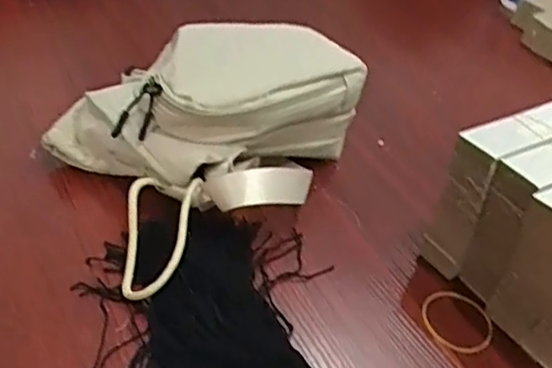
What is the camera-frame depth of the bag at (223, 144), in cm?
49.0
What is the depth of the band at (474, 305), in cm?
43.3
